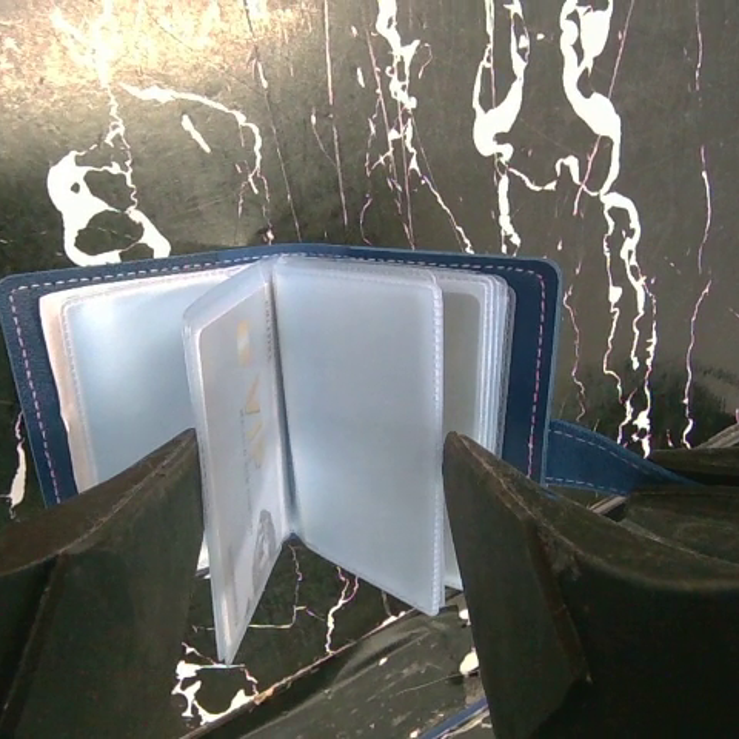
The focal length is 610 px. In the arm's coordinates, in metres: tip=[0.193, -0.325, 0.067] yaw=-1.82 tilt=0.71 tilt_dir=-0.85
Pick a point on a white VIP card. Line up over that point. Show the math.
White VIP card: pixel (230, 327)
Going straight down, the gripper lands at: (278, 406)
Error right in the picture ≈ -0.019 m
Error up in the picture ≈ 0.030 m
Picture right, in the arm's axes = (cos(yaw), sin(yaw)) = (cos(-1.82), sin(-1.82)) = (-0.247, -0.969)
Picture up, in the arm's axes = (-sin(yaw), cos(yaw)) = (0.969, -0.247)
Move = error right × picture right + error up × picture up = -0.019 × (-0.247, -0.969) + 0.030 × (0.969, -0.247) = (0.034, 0.011) m
Target = tip + move = (0.193, -0.325) + (0.034, 0.011) = (0.227, -0.314) m
Length of the move = √(0.034² + 0.011²) = 0.036 m
Lined up to begin with (within 0.02 m)? 0.036 ≥ 0.02, so no
